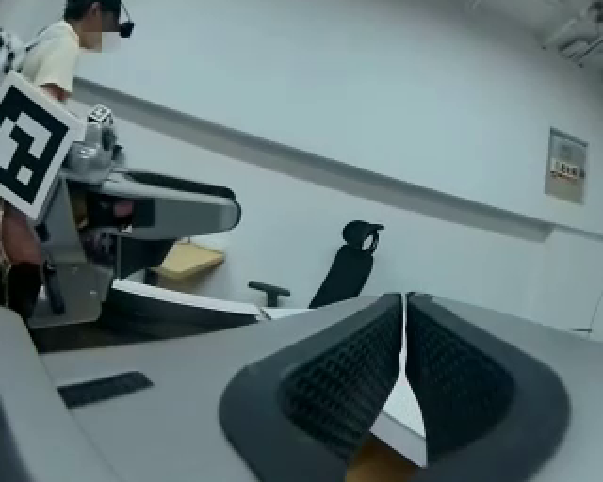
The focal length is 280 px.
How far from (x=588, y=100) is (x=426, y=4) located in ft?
5.941

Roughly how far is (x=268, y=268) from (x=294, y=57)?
1.419 metres

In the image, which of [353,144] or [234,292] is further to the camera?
[234,292]

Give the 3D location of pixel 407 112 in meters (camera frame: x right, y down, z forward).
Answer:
(0.681, -0.847, 1.668)

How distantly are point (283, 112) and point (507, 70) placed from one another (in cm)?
179.5

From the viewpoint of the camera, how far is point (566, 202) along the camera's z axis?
1.625 m

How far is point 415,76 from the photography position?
1625 mm

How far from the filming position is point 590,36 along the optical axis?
109.1cm

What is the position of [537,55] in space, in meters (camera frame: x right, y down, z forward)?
(1.939, -1.492, 1.465)

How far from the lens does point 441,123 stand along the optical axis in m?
1.653

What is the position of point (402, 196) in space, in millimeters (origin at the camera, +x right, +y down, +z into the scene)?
(677, -283, 1865)

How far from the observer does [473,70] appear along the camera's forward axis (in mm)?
1565

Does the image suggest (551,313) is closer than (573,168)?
No

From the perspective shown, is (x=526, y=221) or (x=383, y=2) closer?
(x=383, y=2)

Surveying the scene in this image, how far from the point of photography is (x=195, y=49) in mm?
1775

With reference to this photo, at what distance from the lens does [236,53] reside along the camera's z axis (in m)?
1.743

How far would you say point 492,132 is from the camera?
1620 millimetres

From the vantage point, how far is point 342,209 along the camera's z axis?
1917 mm

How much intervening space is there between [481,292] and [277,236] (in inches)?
59.69

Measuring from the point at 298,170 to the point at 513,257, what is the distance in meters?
1.747

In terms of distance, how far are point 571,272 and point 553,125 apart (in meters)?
1.290
